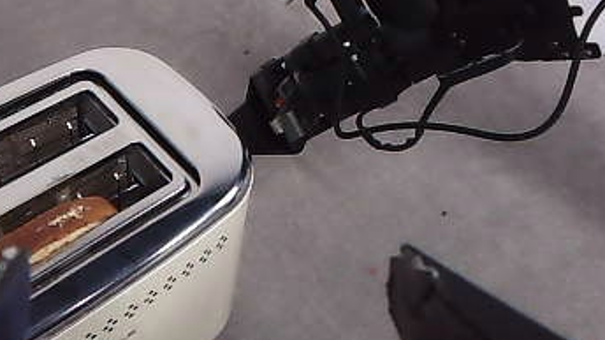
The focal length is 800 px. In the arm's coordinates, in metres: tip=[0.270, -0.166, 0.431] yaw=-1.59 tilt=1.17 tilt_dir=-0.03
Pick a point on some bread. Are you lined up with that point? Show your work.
Bread: pixel (46, 235)
Going straight down, the gripper lands: below the image
Offset right in the image ~ -0.082 m
Offset up in the image ~ 0.186 m
Image right, in the arm's axes = (cos(yaw), sin(yaw)) = (cos(-1.59), sin(-1.59)) = (-0.019, -1.000)
Image up, in the arm's axes = (-sin(yaw), cos(yaw)) = (1.000, -0.019)
Move = offset right * image right + offset up * image up = -0.082 * (-0.019, -1.000) + 0.186 * (1.000, -0.019) = (0.188, 0.078) m
Goal = tip + move = (0.270, -0.166) + (0.188, 0.078) = (0.458, -0.088) m
Length of the move = sqrt(0.188**2 + 0.078**2) = 0.204 m
Lined up (within 0.02 m)? 0.204 >= 0.02, so no
